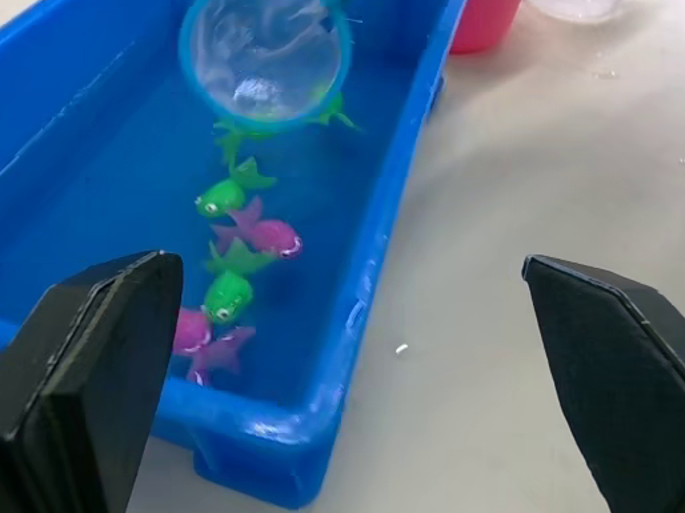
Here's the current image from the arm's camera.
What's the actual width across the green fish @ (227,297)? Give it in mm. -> 15
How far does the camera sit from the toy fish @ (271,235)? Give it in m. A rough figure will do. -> 0.22
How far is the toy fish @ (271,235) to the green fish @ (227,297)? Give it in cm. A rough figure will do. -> 3
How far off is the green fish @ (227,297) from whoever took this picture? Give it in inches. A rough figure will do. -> 8
